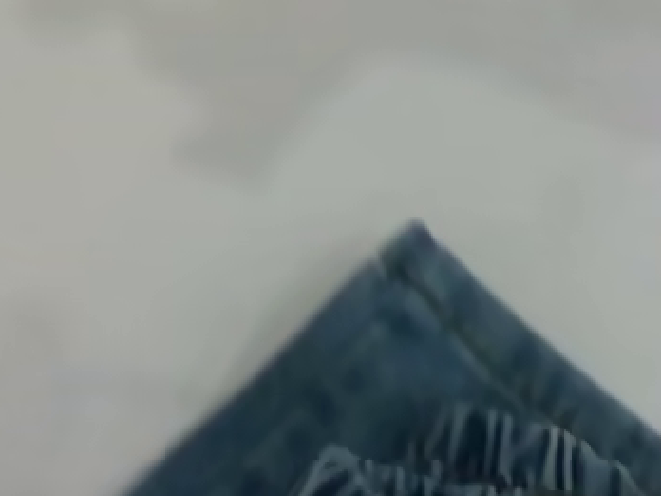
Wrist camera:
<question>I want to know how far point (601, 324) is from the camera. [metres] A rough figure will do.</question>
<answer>roughly 0.31m</answer>
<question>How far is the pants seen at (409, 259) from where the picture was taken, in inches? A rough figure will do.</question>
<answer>roughly 13in</answer>
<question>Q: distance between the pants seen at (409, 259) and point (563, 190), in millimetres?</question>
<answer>roughly 50mm</answer>
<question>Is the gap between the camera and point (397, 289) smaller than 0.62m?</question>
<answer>yes</answer>
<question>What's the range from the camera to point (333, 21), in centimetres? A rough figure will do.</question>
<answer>roughly 35cm</answer>
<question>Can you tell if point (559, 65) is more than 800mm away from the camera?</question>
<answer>no</answer>
